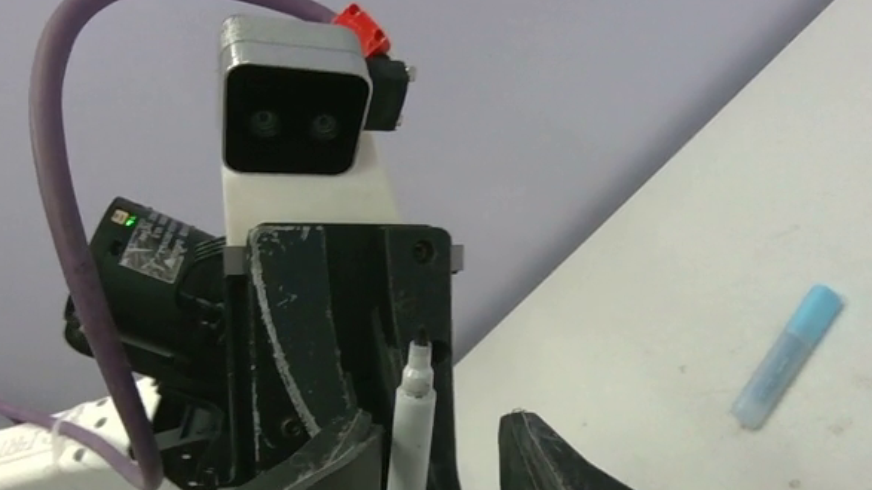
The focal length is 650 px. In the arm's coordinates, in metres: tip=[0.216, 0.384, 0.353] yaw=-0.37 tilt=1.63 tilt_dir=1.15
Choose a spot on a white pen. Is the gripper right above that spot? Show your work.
White pen: at (415, 395)
Spot straight below the gripper: (438, 421)
Error right in the picture ≈ -0.001 m
Error up in the picture ≈ 0.004 m
Picture right, in the arm's axes = (cos(yaw), sin(yaw)) = (cos(-0.37), sin(-0.37)) = (0.932, -0.362)
Picture up, in the arm's axes = (-sin(yaw), cos(yaw)) = (0.362, 0.932)
Move = error right × picture right + error up × picture up = -0.001 × (0.932, -0.362) + 0.004 × (0.362, 0.932) = (0.001, 0.004) m
Target = tip + move = (0.216, 0.384) + (0.001, 0.004) = (0.217, 0.388) m
Distance to move = √(0.001² + 0.004²) = 0.004 m
Lined up (within 0.02 m)? 0.004 < 0.02, so yes
